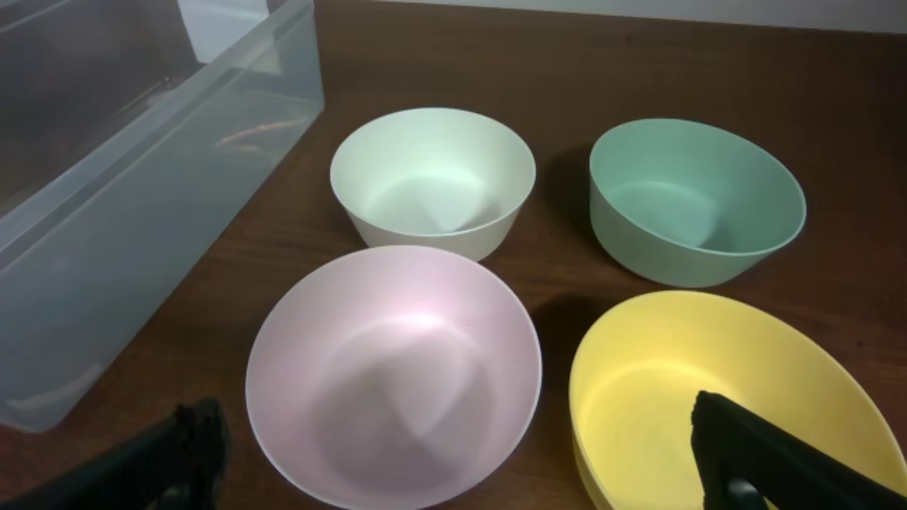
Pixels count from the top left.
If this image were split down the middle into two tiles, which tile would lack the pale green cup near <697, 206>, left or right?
Left
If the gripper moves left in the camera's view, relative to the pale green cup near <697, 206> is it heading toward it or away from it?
Away from it
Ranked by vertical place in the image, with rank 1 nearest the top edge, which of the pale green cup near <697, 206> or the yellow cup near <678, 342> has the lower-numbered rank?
The pale green cup
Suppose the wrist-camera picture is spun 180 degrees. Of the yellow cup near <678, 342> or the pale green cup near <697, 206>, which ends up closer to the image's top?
The yellow cup
